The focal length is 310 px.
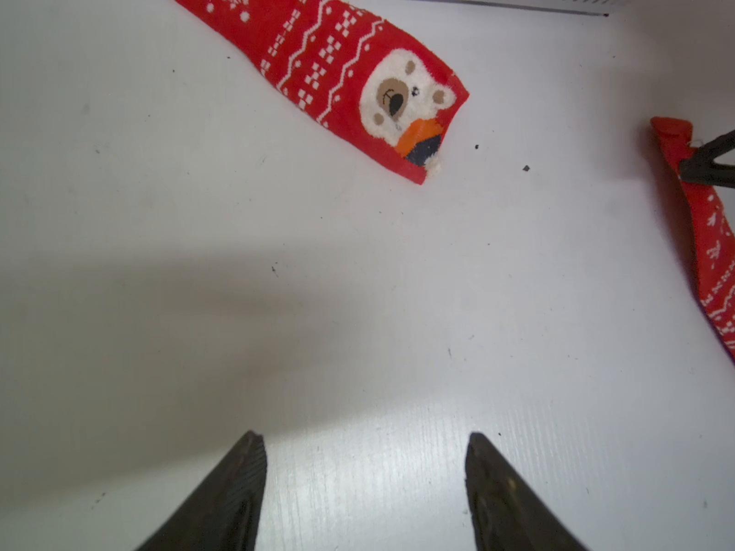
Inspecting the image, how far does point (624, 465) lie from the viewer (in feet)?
0.700

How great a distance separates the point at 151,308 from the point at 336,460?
0.115 metres

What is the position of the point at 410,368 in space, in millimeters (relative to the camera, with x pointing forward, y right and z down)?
(178, 25, 50)

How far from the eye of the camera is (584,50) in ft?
0.838

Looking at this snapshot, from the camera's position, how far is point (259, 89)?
0.567ft

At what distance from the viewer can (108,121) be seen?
0.488 feet

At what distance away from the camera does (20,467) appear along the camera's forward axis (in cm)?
12.5

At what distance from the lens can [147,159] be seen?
0.152 metres

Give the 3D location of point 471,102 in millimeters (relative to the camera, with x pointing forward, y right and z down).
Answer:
(215, 72, -113)

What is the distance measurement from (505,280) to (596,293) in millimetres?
80

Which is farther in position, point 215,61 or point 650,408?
point 650,408

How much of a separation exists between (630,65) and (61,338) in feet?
1.434

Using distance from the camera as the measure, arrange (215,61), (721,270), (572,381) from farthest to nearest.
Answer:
(721,270)
(572,381)
(215,61)

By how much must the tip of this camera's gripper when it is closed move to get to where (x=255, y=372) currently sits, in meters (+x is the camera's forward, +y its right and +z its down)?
(0.059, -0.055, -0.004)

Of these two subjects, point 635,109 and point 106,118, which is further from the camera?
point 635,109

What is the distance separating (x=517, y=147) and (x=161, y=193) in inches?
8.91

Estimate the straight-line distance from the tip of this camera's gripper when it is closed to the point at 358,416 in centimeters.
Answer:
7.4

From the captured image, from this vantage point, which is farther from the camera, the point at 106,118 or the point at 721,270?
the point at 721,270

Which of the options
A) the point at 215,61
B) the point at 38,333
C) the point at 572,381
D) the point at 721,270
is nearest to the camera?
the point at 38,333

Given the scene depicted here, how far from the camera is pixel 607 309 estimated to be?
8.91 inches

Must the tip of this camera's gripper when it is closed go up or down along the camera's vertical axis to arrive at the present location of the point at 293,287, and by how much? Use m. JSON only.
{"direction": "up", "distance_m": 0.044}

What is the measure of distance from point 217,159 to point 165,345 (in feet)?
0.300

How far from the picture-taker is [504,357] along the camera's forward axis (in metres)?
0.196

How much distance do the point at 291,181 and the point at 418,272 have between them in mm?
89

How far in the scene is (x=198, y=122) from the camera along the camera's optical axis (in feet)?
0.528

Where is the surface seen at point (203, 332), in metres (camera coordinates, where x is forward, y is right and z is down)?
(0.150, -0.080, 0.026)

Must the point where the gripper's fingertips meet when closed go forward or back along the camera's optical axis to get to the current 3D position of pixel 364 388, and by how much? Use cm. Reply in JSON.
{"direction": "forward", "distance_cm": 7.3}
